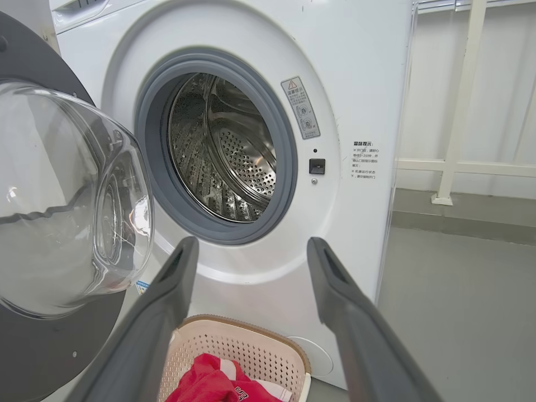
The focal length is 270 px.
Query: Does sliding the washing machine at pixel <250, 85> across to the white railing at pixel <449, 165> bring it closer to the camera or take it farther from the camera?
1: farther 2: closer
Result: 1
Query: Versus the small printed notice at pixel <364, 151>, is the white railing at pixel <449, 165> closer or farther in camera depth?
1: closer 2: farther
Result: 2
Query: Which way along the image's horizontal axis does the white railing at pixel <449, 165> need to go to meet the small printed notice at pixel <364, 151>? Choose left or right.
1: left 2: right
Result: 1
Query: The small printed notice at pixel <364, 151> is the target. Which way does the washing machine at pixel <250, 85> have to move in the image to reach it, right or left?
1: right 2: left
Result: 1
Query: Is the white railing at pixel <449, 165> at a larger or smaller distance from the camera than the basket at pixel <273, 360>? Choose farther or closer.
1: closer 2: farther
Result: 2
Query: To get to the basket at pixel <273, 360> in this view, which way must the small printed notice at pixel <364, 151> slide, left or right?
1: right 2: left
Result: 2
